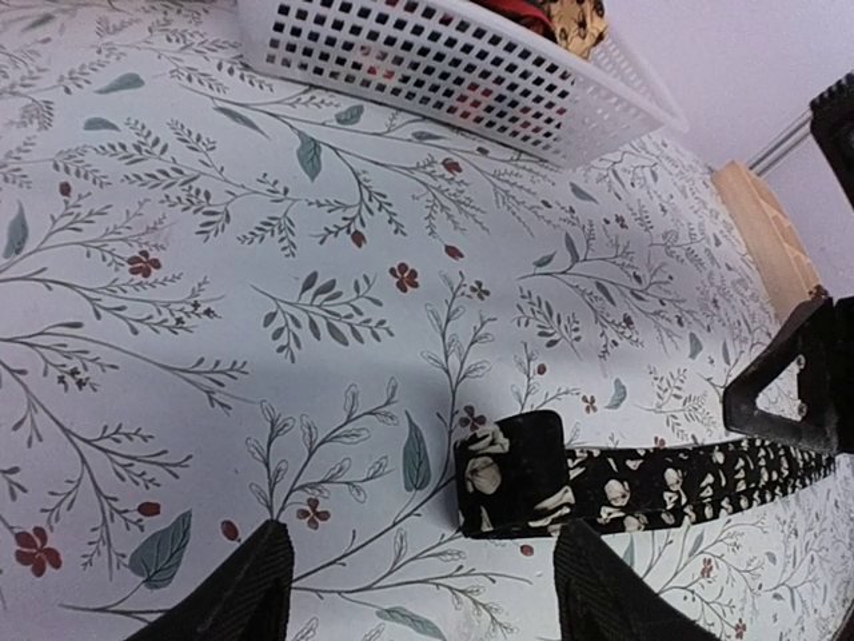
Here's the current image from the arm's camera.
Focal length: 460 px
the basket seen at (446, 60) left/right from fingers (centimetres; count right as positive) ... 1.3
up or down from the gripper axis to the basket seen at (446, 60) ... up
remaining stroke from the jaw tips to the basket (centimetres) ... 22.1
